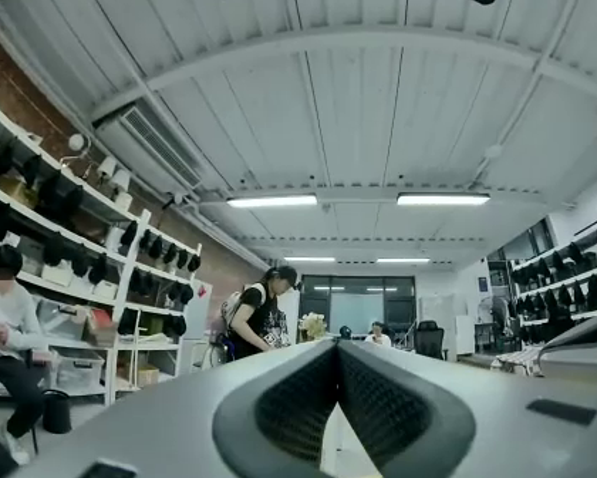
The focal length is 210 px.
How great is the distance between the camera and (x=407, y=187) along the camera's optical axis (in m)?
2.669

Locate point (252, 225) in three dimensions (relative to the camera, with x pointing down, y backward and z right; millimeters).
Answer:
(-275, -4464, -953)

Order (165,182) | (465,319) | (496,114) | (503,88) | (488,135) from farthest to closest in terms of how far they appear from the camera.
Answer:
(465,319) → (165,182) → (488,135) → (496,114) → (503,88)

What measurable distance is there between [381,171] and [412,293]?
11.686 feet

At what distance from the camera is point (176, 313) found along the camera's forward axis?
2.605 m

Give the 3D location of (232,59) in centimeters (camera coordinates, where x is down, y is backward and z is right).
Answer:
(-127.6, -128.1, -51.9)

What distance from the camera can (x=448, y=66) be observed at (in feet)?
3.781

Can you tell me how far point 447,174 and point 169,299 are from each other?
3.885 metres

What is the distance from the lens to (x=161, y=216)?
9.983ft

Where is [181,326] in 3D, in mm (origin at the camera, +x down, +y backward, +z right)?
(1113, -2588, -1534)

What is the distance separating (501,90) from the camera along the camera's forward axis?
3.725ft

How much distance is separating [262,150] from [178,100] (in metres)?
1.046

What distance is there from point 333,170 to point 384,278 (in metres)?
3.484

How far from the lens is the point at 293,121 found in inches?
79.07

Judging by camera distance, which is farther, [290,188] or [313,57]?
[290,188]

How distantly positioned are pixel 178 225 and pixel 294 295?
10.252 ft

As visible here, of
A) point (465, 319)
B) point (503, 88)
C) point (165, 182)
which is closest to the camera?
point (503, 88)

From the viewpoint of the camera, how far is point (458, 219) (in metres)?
3.210

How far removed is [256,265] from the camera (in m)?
5.471

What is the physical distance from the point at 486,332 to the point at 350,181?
539.0 cm

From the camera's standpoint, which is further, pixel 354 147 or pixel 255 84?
pixel 354 147

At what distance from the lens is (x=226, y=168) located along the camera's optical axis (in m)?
2.834

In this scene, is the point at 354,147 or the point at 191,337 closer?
the point at 354,147
